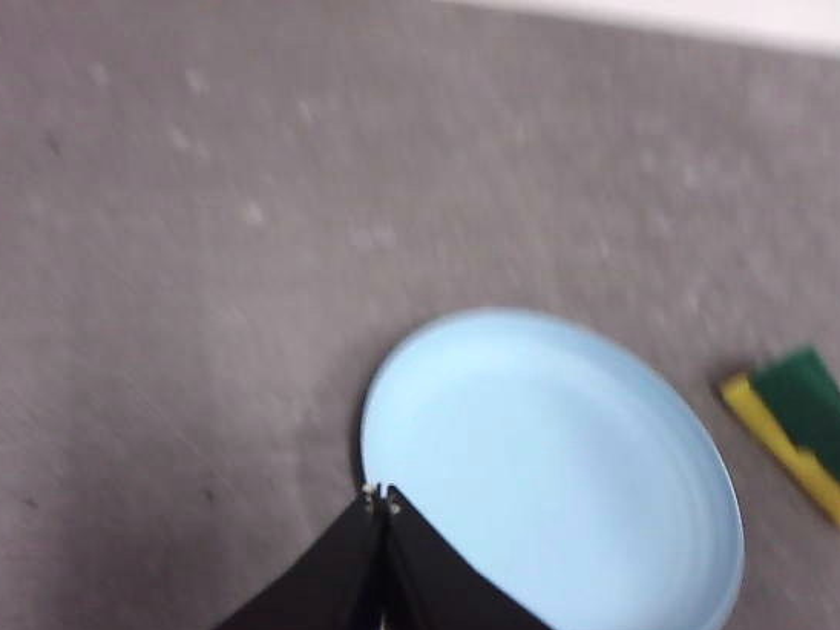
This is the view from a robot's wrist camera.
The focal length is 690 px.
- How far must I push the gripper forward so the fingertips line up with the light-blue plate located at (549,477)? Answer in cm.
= 20.7
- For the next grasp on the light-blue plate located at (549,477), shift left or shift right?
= right
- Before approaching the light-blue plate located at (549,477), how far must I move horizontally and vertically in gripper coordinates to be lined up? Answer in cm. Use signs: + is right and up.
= 8.8, -10.9
